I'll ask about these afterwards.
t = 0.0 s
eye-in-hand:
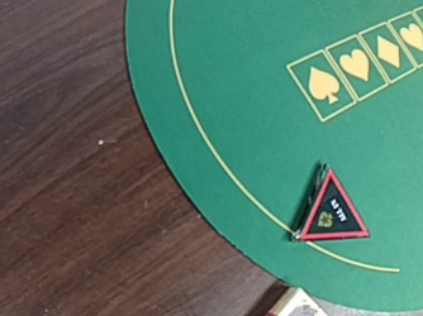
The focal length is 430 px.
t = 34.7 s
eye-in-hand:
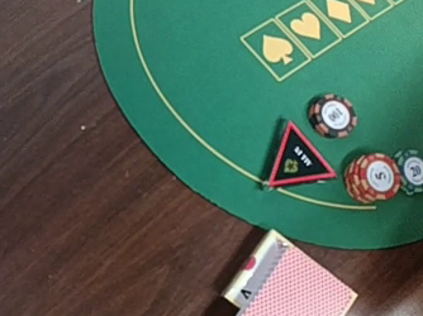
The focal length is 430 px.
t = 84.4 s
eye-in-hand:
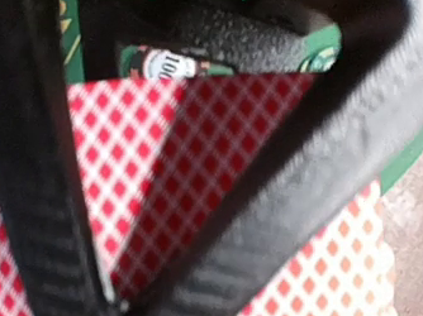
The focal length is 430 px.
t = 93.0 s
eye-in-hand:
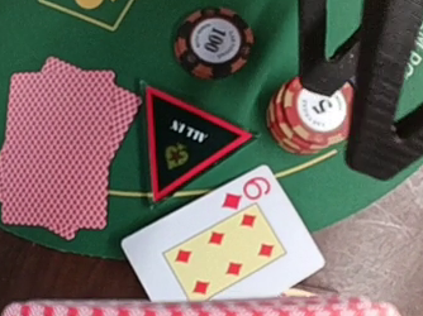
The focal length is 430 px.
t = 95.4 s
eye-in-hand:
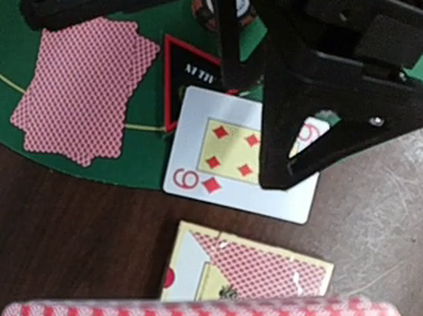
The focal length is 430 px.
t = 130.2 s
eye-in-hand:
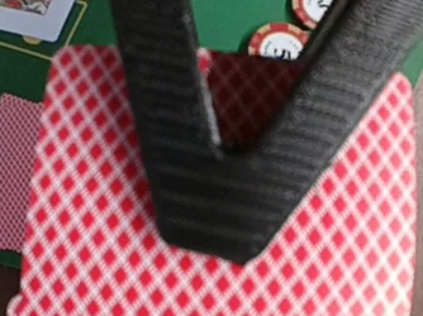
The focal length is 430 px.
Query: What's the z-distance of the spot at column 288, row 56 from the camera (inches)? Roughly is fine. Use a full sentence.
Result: Relative to the camera, the spot at column 288, row 56 sits at a depth of 9in.
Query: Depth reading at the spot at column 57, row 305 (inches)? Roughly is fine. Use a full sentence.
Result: From where the picture was taken, the spot at column 57, row 305 is about 2in away.
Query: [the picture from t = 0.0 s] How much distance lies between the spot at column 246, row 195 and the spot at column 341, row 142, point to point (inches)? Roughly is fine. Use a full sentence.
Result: Between the spot at column 246, row 195 and the spot at column 341, row 142, the distance is 4in.
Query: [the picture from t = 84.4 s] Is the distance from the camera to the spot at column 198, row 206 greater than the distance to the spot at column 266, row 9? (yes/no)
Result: No.
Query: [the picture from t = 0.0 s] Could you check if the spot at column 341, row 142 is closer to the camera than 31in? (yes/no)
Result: Yes.
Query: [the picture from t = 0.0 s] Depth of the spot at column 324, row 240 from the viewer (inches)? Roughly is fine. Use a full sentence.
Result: Judging by eye, the spot at column 324, row 240 is 13in from the camera.
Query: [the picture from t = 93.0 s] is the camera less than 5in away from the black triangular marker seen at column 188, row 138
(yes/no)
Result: No.
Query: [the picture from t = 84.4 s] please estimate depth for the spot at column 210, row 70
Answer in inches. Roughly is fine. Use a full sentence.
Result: The camera's distance to the spot at column 210, row 70 comes out to 8in.
